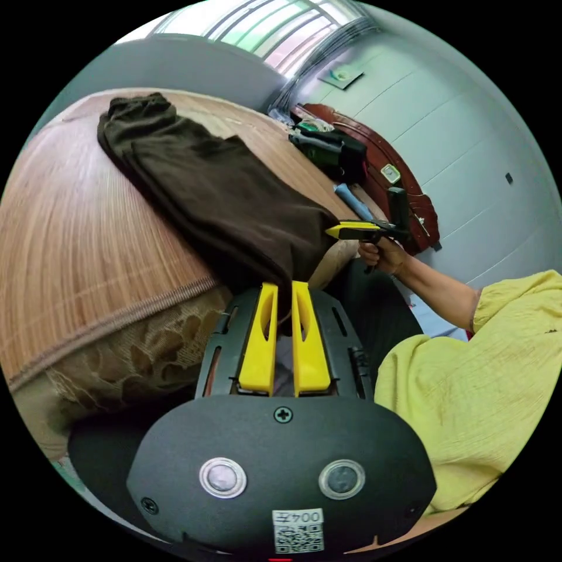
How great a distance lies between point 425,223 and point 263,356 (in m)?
1.804

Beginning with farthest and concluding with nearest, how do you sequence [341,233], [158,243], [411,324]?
1. [411,324]
2. [341,233]
3. [158,243]

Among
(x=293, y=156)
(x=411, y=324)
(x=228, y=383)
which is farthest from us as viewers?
(x=293, y=156)

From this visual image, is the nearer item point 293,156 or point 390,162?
point 293,156

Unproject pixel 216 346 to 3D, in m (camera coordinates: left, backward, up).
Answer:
(0.033, -0.075, -0.029)

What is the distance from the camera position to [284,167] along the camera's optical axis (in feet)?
1.678

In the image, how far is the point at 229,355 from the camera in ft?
0.232

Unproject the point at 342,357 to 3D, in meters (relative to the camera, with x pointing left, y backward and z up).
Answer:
(-0.028, -0.071, -0.033)

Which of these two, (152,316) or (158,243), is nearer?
(152,316)

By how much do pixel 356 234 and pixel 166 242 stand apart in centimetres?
28.5

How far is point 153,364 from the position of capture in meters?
0.119

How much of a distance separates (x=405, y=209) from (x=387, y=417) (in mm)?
372

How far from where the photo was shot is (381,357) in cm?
29.0

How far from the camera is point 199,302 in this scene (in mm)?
159

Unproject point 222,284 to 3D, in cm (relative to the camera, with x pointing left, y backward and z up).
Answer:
(6.7, -18.0, 0.2)

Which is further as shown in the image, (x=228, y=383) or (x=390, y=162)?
(x=390, y=162)

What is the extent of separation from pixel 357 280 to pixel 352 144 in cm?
113.0

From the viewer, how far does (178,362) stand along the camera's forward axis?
0.142m

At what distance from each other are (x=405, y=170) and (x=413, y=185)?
6.37 inches

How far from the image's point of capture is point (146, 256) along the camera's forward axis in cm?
13.6

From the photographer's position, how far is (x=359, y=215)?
0.792m

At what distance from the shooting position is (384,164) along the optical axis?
1123 millimetres

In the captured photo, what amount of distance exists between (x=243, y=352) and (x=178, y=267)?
5.25 inches
